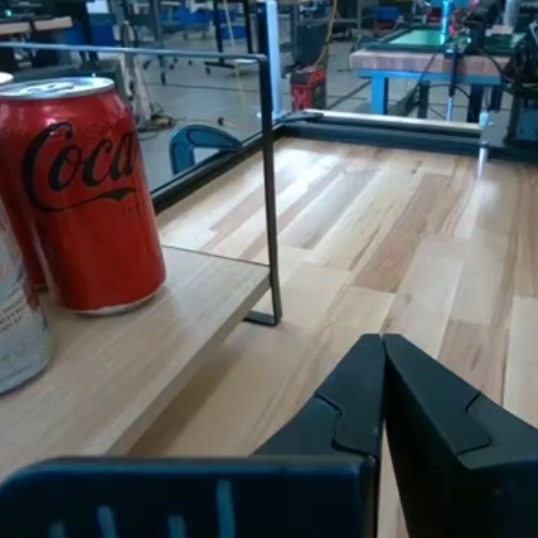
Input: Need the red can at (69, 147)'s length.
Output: The maximum extent of the red can at (69, 147) is roughly 0.124 metres.
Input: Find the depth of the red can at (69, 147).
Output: In camera coordinates, the red can at (69, 147) has a depth of 0.229 metres.
